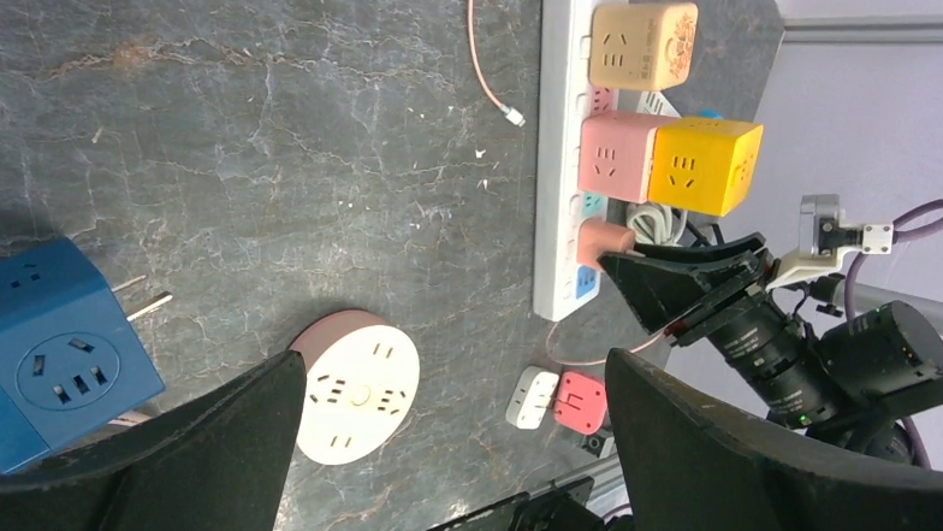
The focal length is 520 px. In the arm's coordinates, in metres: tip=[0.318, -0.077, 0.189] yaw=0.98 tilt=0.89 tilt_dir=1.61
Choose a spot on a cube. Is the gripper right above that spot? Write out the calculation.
Cube: at (644, 33)
Going straight down, the gripper lands at: (206, 228)
Offset right in the picture ≈ 0.278 m
Offset up in the picture ≈ 0.096 m
Picture right, in the arm's axes = (cos(yaw), sin(yaw)) = (cos(0.98), sin(0.98)) = (0.557, 0.830)
Picture up, in the arm's axes = (-sin(yaw), cos(yaw)) = (-0.830, 0.557)
Move = offset right × picture right + offset up × picture up = 0.278 × (0.557, 0.830) + 0.096 × (-0.830, 0.557) = (0.075, 0.284) m
Target = tip + move = (0.318, -0.077) + (0.075, 0.284) = (0.393, 0.207) m
Length of the move = √(0.075² + 0.284²) = 0.294 m
Lined up (within 0.02 m)? 0.294 ≥ 0.02, so no
